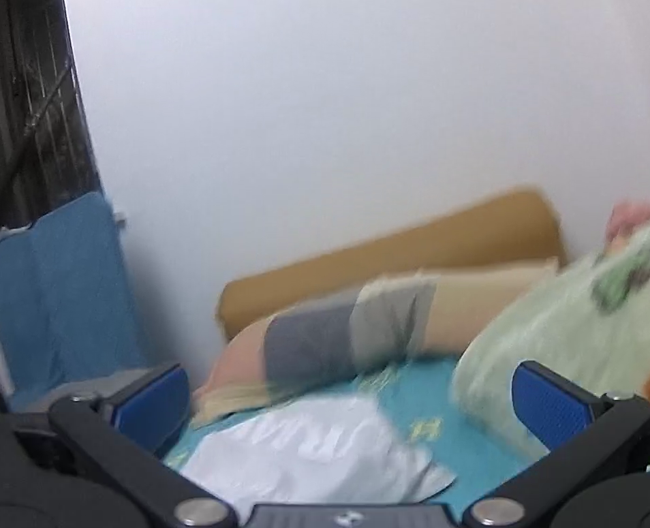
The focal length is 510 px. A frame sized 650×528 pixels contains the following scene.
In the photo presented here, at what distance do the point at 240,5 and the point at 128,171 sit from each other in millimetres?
576

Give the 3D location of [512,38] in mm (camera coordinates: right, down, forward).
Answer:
(473, -575, 1128)

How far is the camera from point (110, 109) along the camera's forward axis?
1369 mm

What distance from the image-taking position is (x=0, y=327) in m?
1.492

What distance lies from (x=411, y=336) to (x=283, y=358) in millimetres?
227

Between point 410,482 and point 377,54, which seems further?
point 377,54

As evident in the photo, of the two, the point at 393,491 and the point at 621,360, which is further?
the point at 393,491

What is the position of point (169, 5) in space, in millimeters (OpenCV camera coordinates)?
(-461, -744, 1272)

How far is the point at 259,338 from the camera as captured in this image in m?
0.923

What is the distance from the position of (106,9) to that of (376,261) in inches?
44.33

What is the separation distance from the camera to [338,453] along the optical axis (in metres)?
0.473

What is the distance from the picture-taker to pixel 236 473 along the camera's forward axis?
0.492 metres

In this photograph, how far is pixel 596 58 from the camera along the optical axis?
1.090m

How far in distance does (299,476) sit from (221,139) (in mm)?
1052

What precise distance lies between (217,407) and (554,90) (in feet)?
3.531

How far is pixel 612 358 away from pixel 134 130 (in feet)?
4.469

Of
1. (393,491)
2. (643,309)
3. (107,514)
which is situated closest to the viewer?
(107,514)

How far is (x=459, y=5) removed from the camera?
1137mm

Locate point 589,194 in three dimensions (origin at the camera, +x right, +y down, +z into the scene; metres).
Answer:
(0.679, -0.176, 1.162)

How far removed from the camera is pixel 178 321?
1433 millimetres

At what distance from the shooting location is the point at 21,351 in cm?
145.8

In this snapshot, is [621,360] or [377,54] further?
[377,54]

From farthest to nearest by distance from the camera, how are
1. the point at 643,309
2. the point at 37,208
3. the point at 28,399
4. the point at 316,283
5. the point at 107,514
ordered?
the point at 37,208
the point at 28,399
the point at 316,283
the point at 643,309
the point at 107,514
